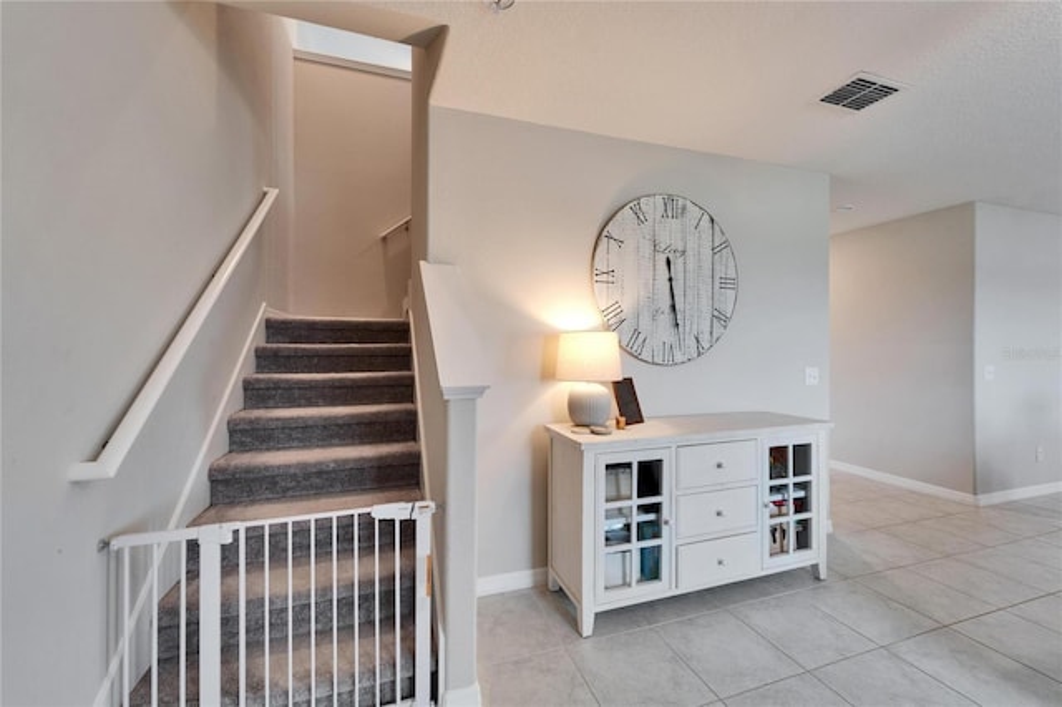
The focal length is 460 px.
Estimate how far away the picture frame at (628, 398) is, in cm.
254.3
